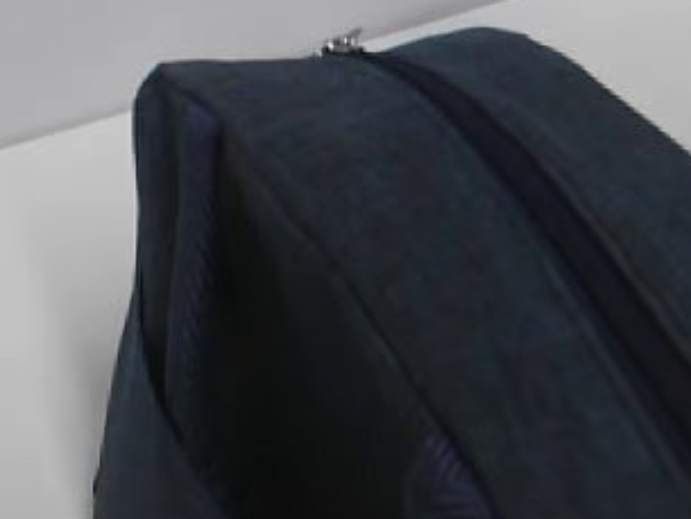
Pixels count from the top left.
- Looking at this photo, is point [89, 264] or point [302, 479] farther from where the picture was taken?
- point [89, 264]
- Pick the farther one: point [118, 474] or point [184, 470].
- point [118, 474]
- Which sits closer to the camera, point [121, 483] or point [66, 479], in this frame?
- point [121, 483]
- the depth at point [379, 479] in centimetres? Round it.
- 20 cm
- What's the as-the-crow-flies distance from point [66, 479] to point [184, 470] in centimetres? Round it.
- 14 cm
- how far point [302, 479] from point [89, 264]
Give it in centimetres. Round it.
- 26 cm
